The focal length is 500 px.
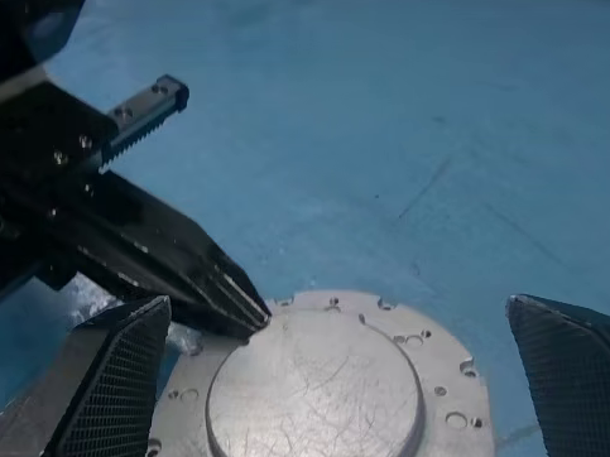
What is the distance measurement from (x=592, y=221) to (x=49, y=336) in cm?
25.1

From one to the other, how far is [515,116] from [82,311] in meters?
0.271

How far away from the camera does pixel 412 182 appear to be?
0.272 metres

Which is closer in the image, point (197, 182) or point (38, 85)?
point (38, 85)

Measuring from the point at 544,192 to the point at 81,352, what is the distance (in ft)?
0.806

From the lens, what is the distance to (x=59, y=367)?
68 millimetres

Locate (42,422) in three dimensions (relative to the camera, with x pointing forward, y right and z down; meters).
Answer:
(0.059, -0.033, 0.024)

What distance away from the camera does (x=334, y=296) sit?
15.8cm

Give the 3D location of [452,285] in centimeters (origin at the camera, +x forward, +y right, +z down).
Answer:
(21.5, 6.3, 2.5)

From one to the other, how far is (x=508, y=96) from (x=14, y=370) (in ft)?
1.057

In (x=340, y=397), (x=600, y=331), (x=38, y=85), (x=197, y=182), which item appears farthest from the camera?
(x=197, y=182)

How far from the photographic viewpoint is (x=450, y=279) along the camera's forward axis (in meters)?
0.218

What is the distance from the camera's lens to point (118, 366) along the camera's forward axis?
7.4 centimetres

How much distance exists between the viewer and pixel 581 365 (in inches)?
3.07

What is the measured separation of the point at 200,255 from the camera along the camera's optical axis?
0.148m

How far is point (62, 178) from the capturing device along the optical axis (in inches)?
5.60

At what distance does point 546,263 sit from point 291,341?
0.455 feet

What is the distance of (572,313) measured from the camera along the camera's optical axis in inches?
3.29

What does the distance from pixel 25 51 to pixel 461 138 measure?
23.9cm

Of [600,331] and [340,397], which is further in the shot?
[340,397]

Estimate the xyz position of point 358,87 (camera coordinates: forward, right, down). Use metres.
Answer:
(0.359, 0.037, -0.099)

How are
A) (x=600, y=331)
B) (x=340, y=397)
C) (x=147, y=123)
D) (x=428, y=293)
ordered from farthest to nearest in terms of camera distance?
(x=428, y=293) → (x=147, y=123) → (x=340, y=397) → (x=600, y=331)

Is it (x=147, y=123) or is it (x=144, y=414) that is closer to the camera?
(x=144, y=414)
